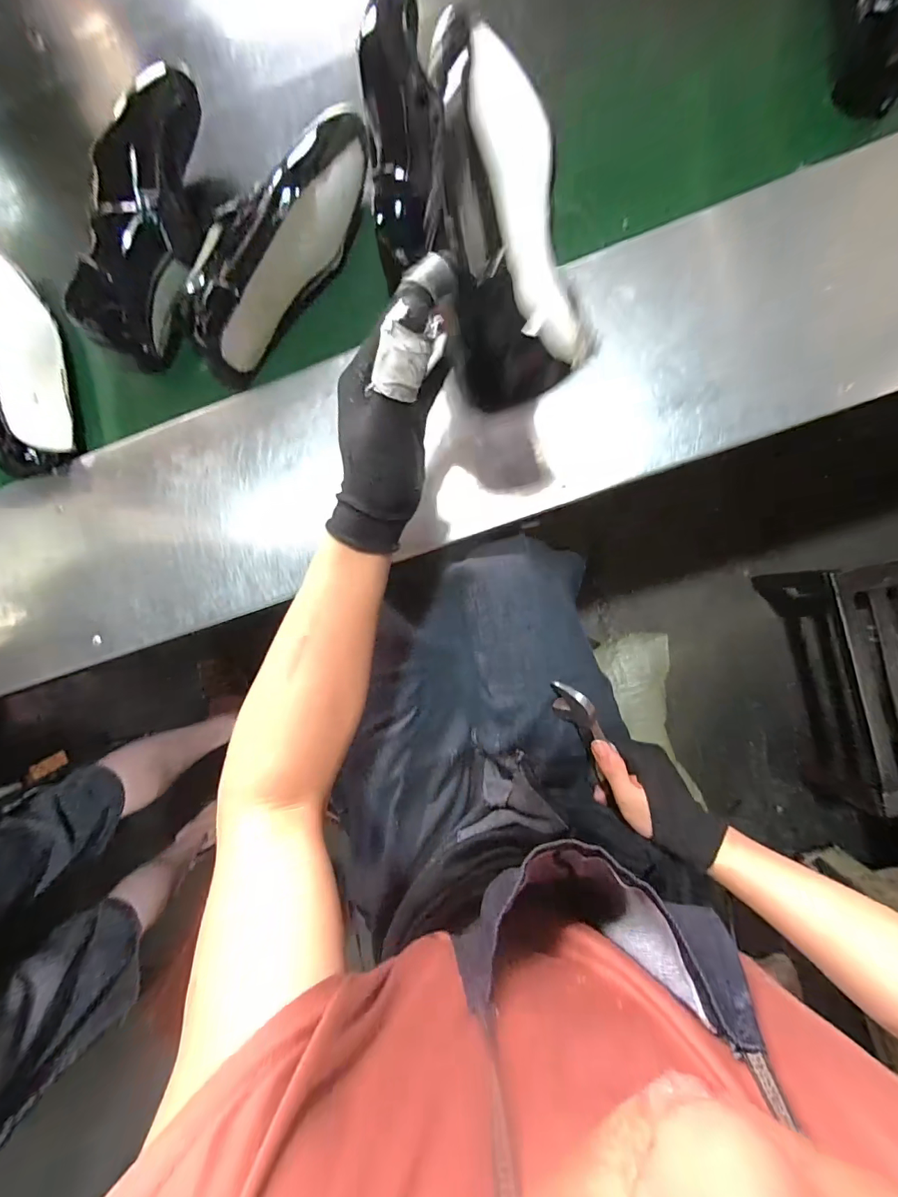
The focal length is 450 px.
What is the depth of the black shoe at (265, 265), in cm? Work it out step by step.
Opposite edges: (365, 126), (195, 346)
Physical size parallel to the image plane ≈ 28.2 cm
Size in the image = √((365 − 195)² + (346 − 126)²) = 278 px
Depth = focal length × physical size ÷ size in the image = 450 × 28.2 ÷ 278 = 45.6 cm
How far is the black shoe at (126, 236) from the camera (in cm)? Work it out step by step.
Opposite edges: (175, 65), (118, 353)
Physical size parallel to the image plane ≈ 31.2 cm
Size in the image = √((175 − 118)² + (353 − 65)²) = 294 px
Depth = focal length × physical size ÷ size in the image = 450 × 31.2 ÷ 294 = 47.8 cm
